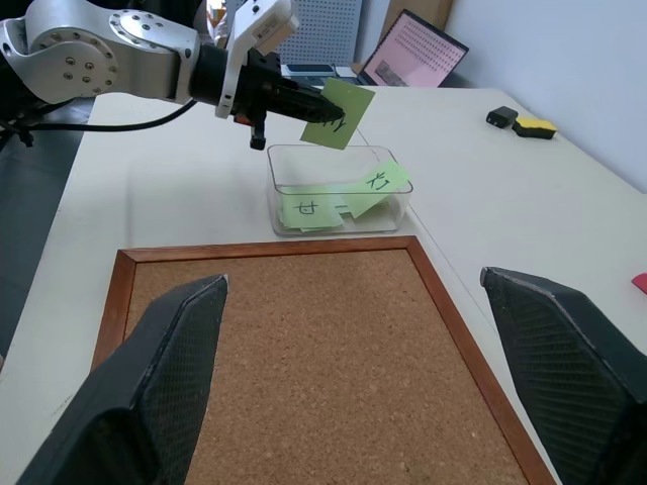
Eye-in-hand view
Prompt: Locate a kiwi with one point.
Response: no kiwi visible

